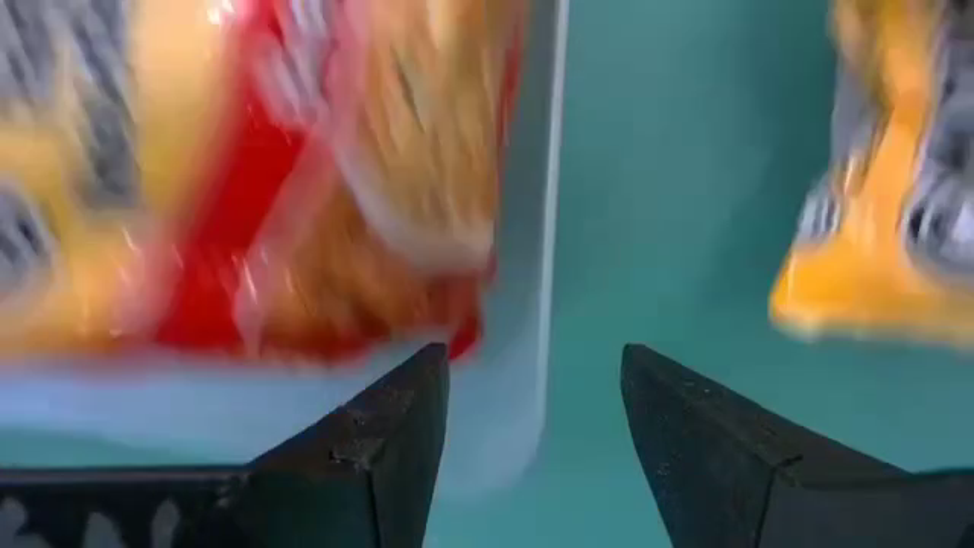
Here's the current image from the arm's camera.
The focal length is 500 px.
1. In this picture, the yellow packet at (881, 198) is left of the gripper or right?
right
